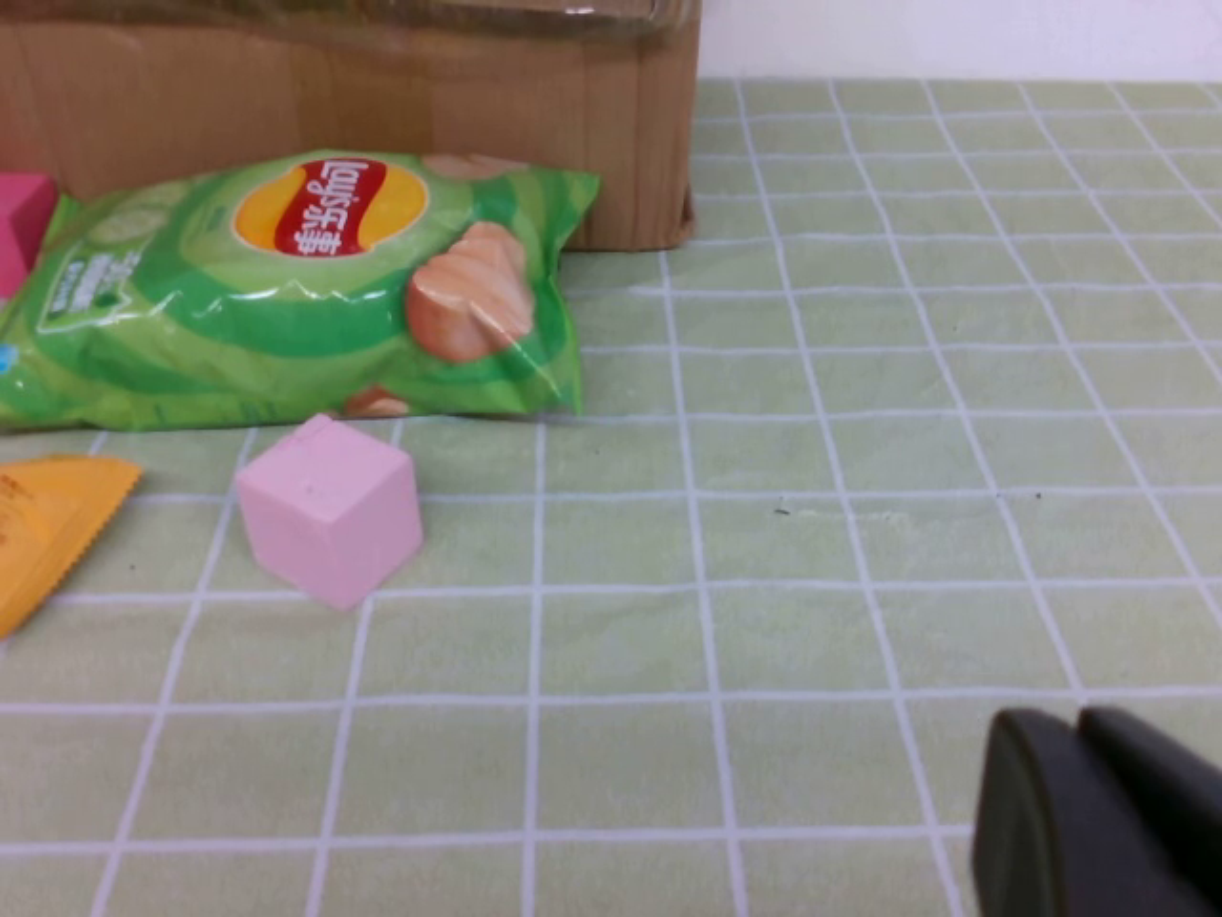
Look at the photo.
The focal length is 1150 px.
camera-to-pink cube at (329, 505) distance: 31.7 cm
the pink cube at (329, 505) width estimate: 5.5 cm
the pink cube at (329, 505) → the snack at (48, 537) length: 8.5 cm
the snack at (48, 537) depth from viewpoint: 33.3 cm
